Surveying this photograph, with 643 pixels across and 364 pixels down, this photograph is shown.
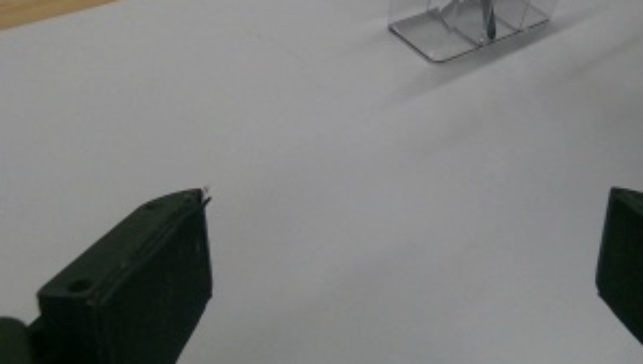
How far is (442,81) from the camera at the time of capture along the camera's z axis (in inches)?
12.25

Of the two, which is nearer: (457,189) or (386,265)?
(386,265)

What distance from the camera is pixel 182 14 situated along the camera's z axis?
36.0 centimetres

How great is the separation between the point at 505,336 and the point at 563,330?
0.027 meters

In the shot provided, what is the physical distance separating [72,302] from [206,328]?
146 millimetres

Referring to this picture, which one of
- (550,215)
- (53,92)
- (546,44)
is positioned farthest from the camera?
(546,44)

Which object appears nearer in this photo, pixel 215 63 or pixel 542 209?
pixel 542 209

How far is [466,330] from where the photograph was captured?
19.8 cm

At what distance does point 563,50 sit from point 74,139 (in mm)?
334

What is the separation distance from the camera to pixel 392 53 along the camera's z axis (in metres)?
0.331

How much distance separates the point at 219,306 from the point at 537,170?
0.608 feet

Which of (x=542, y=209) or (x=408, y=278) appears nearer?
(x=408, y=278)

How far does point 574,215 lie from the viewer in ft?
0.780

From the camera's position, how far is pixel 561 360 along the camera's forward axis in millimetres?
189

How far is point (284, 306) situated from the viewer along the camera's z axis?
20.7cm

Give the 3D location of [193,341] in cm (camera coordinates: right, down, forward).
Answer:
(-5.2, 6.6, 19.7)

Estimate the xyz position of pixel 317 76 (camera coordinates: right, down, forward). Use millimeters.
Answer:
(-2, -70, 313)

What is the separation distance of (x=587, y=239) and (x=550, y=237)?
0.063 ft

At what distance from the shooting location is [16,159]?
0.865 ft

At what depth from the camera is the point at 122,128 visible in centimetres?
27.9

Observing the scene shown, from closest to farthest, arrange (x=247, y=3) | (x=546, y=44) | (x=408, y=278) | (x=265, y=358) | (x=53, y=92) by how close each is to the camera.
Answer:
(x=265, y=358) → (x=408, y=278) → (x=53, y=92) → (x=546, y=44) → (x=247, y=3)

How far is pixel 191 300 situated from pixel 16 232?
187 mm

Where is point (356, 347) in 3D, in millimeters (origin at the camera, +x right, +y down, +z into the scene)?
(15, 69, 194)
